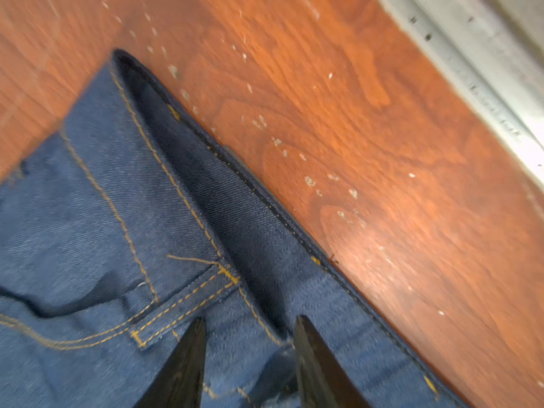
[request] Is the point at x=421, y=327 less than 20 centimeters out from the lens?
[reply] yes
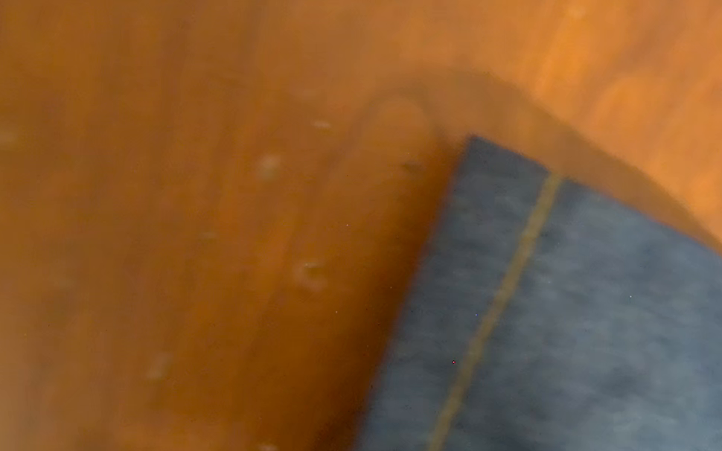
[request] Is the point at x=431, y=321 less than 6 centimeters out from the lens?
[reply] no
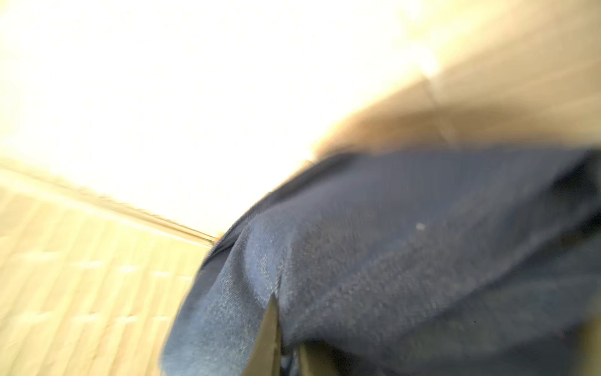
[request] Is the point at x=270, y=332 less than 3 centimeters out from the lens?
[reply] no
